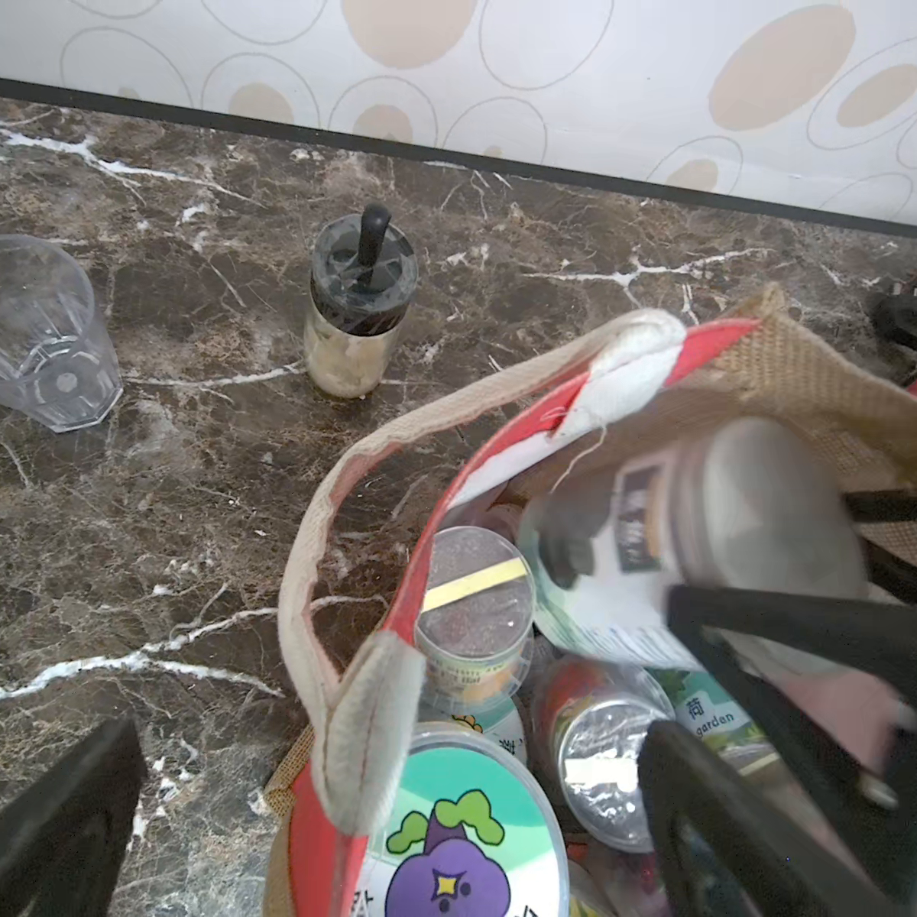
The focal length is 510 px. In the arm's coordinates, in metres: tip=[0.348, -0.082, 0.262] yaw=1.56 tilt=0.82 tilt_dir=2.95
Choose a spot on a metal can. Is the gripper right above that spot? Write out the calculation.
Metal can: pixel (597, 704)
Going straight down, the gripper lands at: (316, 679)
Gap right in the image ≈ 0.121 m
Gap up in the image ≈ -0.007 m
Image right, in the arm's axes = (cos(yaw), sin(yaw)) = (cos(1.56), sin(1.56)) = (0.011, 1.000)
Image up, in the arm's axes = (-sin(yaw), cos(yaw)) = (-1.000, 0.011)
Move = gap right · image right + gap up · image up = 0.121 · (0.011, 1.000) + (-0.007) · (-1.000, 0.011) = (0.008, 0.121) m
Goal = tip + move = (0.348, -0.082) + (0.008, 0.121) = (0.356, 0.039) m
Length of the move = √(0.008² + 0.121²) = 0.121 m
Lined up (within 0.02 m)? 0.121 ≥ 0.02, so no
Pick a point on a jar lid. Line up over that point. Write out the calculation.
Jar lid: pixel (358, 291)
Going straight down, the gripper lands at: (316, 679)
Gap right in the image ≈ 0.009 m
Gap up in the image ≈ 0.194 m
Image right, in the arm's axes = (cos(yaw), sin(yaw)) = (cos(1.56), sin(1.56)) = (0.011, 1.000)
Image up, in the arm's axes = (-sin(yaw), cos(yaw)) = (-1.000, 0.011)
Move = gap right · image right + gap up · image up = 0.009 · (0.011, 1.000) + 0.194 · (-1.000, 0.011) = (-0.194, 0.011) m
Goal = tip + move = (0.348, -0.082) + (-0.194, 0.011) = (0.154, -0.071) m
Length of the move = √((-0.194)² + 0.011²) = 0.194 m
Already lined up (within 0.02 m)? 0.194 ≥ 0.02, so no
